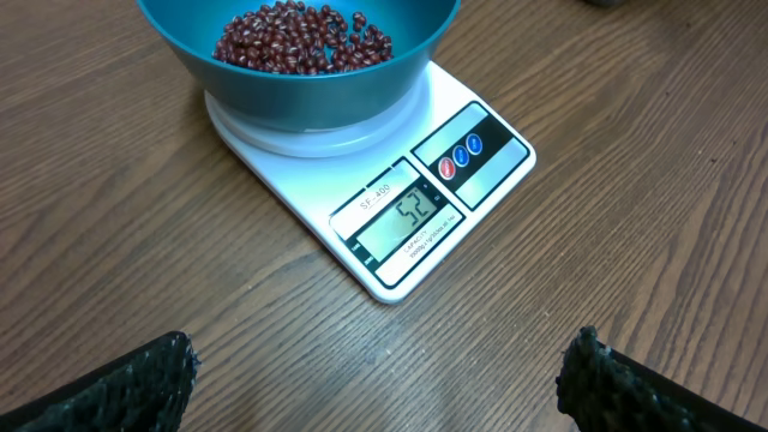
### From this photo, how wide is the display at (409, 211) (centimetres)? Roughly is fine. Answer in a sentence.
The real width of the display at (409, 211) is roughly 2 cm.

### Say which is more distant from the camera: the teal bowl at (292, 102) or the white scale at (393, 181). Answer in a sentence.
Of the pair the teal bowl at (292, 102) and the white scale at (393, 181), the one farther out is the white scale.

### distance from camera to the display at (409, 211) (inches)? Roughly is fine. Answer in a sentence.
The range from the camera to the display at (409, 211) is 9 in.

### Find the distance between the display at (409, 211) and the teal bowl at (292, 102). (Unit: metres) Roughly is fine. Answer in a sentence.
A straight line from the display at (409, 211) to the teal bowl at (292, 102) would be 0.09 m long.

